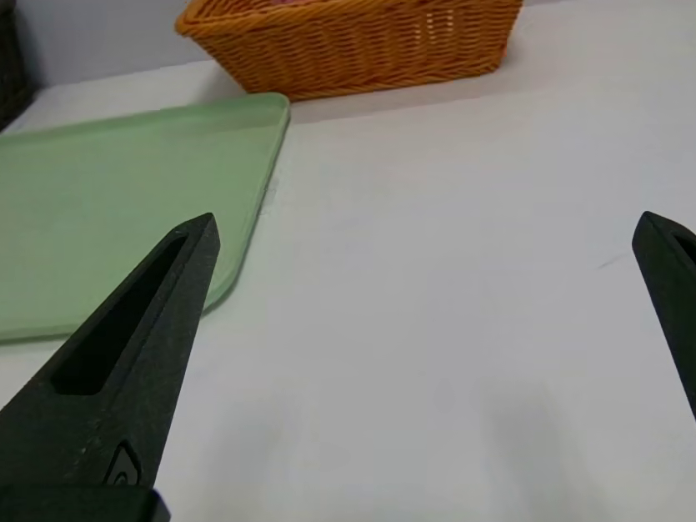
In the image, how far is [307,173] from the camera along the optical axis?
0.387 metres

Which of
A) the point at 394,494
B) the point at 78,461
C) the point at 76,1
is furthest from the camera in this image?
the point at 76,1

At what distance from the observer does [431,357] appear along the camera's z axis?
9.54 inches

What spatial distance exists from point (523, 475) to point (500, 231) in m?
0.142

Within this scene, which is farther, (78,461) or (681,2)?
(681,2)

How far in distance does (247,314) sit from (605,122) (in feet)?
0.892

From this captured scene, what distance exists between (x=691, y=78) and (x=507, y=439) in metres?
0.334

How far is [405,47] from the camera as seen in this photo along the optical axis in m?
0.431

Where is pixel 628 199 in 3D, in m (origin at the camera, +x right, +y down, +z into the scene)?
(0.159, -0.035, 0.296)

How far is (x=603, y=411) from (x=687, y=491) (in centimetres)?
3.8

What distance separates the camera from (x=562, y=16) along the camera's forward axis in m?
0.526

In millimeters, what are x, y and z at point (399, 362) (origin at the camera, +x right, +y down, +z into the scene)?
(24, 46, 245)

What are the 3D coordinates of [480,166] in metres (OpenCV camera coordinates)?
(0.088, -0.062, 0.351)

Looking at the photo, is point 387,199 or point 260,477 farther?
point 387,199

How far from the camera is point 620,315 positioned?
0.779 feet

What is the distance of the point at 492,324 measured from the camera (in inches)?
9.80

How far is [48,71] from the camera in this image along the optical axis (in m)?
0.653

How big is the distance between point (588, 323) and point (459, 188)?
13.0 cm

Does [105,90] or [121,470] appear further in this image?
[105,90]

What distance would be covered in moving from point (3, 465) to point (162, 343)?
29 millimetres

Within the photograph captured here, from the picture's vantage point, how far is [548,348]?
23.3 centimetres

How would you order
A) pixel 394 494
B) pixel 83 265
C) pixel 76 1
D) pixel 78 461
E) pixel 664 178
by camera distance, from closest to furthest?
pixel 78 461, pixel 394 494, pixel 664 178, pixel 83 265, pixel 76 1

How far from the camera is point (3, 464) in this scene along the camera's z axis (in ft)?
0.211
